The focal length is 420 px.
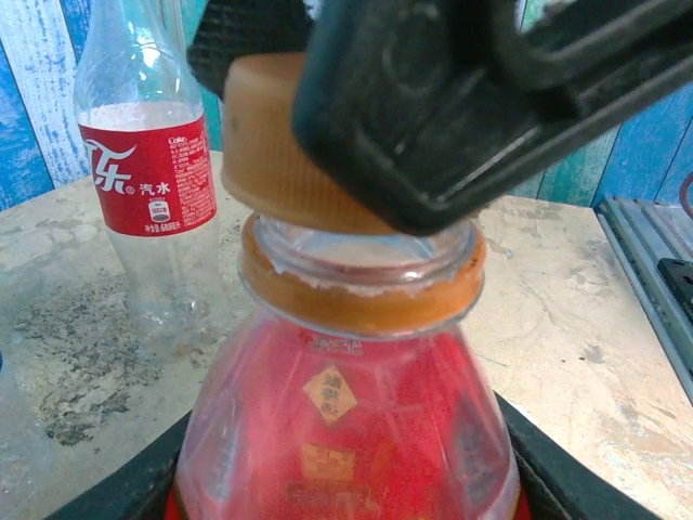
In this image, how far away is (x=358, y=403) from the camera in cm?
7.0

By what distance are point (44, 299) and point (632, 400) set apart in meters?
0.475

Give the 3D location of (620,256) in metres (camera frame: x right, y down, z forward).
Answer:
(0.319, -0.005, 0.490)

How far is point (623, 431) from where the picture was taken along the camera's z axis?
27.6cm

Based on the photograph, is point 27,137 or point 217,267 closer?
point 217,267

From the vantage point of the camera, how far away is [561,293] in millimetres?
413

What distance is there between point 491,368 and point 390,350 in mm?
275

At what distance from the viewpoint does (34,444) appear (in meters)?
0.246

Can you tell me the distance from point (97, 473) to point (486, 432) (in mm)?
247

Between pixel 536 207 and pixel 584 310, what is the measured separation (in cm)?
24.0

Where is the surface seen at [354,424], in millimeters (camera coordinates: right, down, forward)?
(1, 27, 69)

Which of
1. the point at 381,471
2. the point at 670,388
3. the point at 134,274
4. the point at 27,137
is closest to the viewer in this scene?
the point at 381,471

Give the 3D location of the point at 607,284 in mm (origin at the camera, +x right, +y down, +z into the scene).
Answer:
(265, 24, 428)

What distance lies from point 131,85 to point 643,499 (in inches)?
14.26

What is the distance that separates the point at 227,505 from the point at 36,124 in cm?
64.6

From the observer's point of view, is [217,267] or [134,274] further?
[217,267]

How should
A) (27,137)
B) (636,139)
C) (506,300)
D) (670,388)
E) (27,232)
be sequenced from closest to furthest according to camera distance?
(670,388) → (506,300) → (27,232) → (27,137) → (636,139)

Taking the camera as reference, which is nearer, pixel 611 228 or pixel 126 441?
pixel 126 441

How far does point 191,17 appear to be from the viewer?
2.279 feet

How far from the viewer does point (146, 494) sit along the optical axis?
6.1 cm

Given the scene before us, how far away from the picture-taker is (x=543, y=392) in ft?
0.990

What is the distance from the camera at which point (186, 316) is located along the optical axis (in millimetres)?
315

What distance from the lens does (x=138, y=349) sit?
31.9 centimetres
